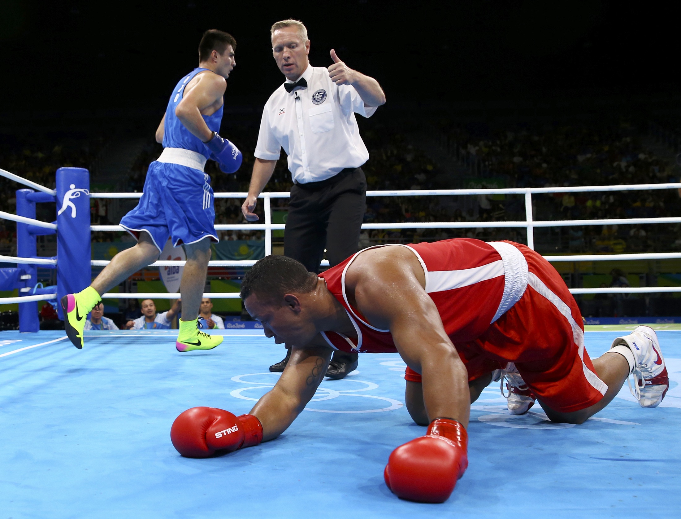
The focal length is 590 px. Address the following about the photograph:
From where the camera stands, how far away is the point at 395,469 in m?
0.93

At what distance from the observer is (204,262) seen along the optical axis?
2.81 metres

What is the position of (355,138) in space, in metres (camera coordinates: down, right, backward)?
(-0.50, 0.06, -2.43)

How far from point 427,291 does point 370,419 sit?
17.8 inches

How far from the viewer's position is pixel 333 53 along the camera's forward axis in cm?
198

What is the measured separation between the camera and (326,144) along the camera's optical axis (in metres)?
2.37

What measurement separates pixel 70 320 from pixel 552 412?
1.82m

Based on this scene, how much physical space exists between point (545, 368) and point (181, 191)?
1.91m

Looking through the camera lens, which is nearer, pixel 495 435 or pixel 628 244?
pixel 495 435

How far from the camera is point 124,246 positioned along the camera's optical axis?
6973mm

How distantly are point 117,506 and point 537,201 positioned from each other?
33.1 ft

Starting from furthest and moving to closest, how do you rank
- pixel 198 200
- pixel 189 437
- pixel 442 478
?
1. pixel 198 200
2. pixel 189 437
3. pixel 442 478

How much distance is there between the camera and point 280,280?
46.6 inches

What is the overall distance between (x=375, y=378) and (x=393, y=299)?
3.63ft

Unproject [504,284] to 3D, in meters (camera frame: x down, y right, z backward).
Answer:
(0.06, 0.38, -1.36)

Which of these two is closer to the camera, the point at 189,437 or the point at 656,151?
the point at 189,437

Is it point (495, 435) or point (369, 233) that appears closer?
point (495, 435)

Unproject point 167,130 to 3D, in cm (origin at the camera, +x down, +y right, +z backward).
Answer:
(-62, -84, -285)

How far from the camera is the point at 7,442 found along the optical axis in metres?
1.27

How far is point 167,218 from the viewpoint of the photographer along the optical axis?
9.07 feet

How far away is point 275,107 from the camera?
2527 mm

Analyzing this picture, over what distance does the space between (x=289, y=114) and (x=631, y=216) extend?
8.54 metres

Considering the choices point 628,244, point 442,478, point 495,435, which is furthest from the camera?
point 628,244
